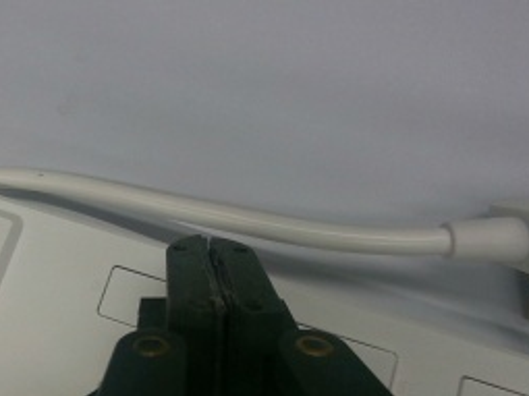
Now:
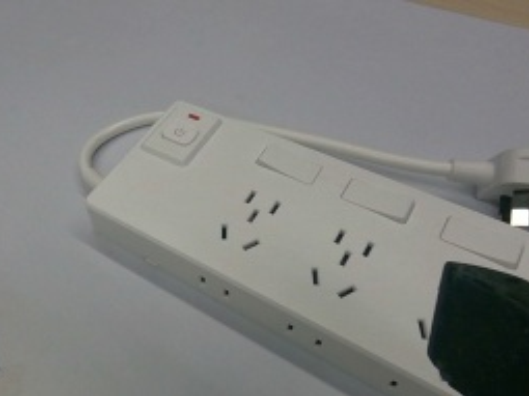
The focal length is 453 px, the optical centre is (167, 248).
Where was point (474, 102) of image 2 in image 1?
[458, 37]
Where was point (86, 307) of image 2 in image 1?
out of view
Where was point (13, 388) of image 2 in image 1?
out of view
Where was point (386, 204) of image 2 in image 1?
hidden
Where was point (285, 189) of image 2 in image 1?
hidden
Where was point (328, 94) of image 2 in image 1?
[212, 69]
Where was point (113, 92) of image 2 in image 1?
out of view
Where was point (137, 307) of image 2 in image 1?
out of view
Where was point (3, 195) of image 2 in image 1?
out of view
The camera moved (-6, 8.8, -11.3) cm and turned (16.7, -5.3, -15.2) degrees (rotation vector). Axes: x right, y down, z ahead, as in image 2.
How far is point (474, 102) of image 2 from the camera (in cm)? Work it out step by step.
Match in image 1: (458, 37)
Lens distortion: small
Without the rotation = (458, 37) rotated by (-16.7, 5.3, 15.2) degrees = (528, 258)
Shift in y = 258 − 102 = 156 px
Pixels from centre = 258 − 248 = 10 px
Depth = (focal length × move down − pixels from centre × move ahead) ÷ shift = (453 × 8.8 − 10 × (-11.3)) ÷ 156 = (3986.4 − (-113)) ÷ 156 = 4099.4 ÷ 156 = 26.3 cm
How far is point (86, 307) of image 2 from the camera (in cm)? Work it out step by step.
Match in image 1: out of view, so can't triangulate
Estimated depth ≈ 21.9 cm
